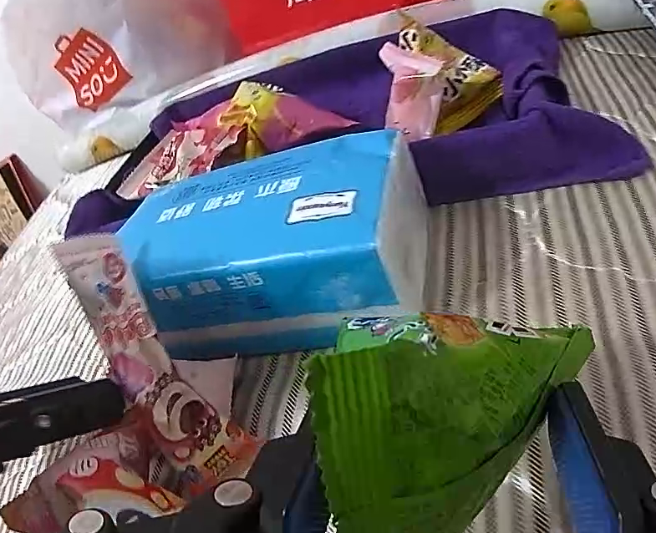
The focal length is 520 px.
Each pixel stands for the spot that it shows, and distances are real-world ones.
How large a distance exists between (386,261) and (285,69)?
1.061 feet

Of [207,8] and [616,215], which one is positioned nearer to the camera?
[616,215]

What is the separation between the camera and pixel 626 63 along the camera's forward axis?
1.049ft

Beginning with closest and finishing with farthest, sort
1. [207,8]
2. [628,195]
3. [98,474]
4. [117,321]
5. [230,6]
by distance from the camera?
[98,474], [117,321], [628,195], [230,6], [207,8]

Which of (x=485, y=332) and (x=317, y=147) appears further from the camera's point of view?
(x=317, y=147)

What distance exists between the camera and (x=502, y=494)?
0.15 meters

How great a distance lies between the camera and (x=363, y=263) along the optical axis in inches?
7.11

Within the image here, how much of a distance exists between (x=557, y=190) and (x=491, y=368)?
0.585 ft

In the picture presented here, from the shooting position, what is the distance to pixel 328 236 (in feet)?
0.61

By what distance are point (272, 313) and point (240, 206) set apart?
4.8cm

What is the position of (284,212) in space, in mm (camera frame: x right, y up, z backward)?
(-18, 21, -203)

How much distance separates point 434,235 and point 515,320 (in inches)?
2.82

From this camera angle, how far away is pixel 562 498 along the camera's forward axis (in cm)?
13.7

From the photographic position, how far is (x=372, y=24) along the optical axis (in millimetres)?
416

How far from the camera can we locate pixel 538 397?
105mm

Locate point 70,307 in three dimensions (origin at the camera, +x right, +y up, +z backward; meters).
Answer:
(-0.197, -0.030, -0.354)

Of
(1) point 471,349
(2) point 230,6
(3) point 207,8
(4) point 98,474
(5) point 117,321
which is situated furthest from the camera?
(3) point 207,8

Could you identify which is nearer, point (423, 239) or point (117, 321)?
point (117, 321)

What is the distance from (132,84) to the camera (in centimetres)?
51.7

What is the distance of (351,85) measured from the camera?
0.42m

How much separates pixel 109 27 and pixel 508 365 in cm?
53.5

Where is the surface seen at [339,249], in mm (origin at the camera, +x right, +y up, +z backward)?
(4, 6, -180)

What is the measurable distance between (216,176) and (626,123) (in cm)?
23.8
